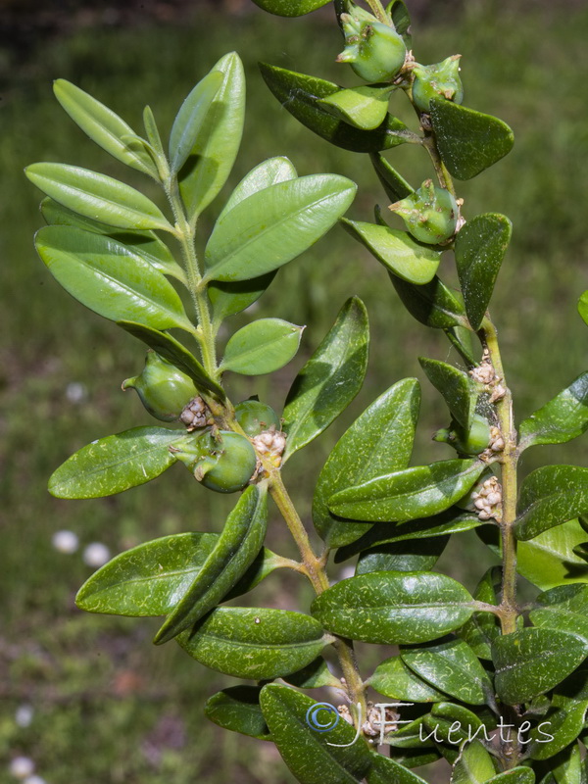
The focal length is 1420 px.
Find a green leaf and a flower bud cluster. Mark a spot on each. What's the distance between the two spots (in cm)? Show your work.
Green leaf: pixel (160, 576), depth ~ 16.9 cm
Flower bud cluster: pixel (488, 500), depth ~ 17.3 cm
Gap in the image plane ~ 4.1 cm
Depth gap = 17.3 - 16.9 = 0.4 cm
Total distance = sqrt(gap in the image plane**2 + depth gap**2) = sqrt(4.1**2 + 0.4**2) = 4.1 cm
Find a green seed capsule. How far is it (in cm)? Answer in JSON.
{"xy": [220, 460], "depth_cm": 16.2}
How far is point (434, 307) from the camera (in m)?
0.172
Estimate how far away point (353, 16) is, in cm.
16.2
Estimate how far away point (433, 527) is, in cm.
17.4
